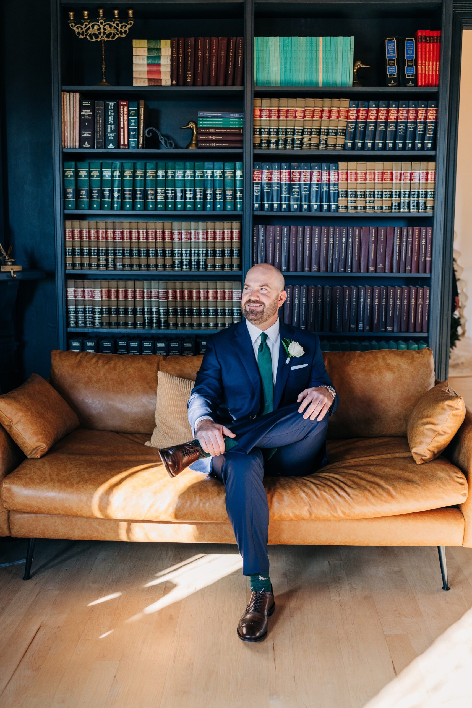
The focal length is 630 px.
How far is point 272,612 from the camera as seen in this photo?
2.11m

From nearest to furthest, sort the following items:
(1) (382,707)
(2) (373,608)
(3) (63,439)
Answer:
(1) (382,707) < (2) (373,608) < (3) (63,439)

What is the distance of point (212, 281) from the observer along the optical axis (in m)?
3.79

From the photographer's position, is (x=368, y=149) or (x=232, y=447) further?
(x=368, y=149)

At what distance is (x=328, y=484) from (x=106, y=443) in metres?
0.99

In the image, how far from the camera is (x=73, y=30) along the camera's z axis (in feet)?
12.7

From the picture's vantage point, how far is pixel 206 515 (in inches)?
88.0

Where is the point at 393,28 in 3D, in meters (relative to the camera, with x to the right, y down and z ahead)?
(0.97, -2.01, 3.86)

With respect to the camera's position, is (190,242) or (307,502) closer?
(307,502)

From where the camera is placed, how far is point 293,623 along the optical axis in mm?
2082

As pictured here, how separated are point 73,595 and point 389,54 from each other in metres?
3.25

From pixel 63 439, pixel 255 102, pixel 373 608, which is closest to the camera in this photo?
pixel 373 608

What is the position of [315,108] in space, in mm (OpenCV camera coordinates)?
(454, -1396, 3570)

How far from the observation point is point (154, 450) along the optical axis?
2641mm

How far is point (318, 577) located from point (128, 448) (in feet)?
3.05

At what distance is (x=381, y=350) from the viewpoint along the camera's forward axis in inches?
114

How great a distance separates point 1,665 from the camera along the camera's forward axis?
72.8 inches

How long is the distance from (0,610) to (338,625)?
1.15m

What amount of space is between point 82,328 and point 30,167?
1.19 meters

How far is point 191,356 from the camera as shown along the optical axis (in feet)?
9.62

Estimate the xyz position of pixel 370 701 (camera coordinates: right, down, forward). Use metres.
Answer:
(0.37, 0.95, 1.71)

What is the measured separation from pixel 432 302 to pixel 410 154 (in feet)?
2.85

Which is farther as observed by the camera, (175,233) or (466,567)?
(175,233)
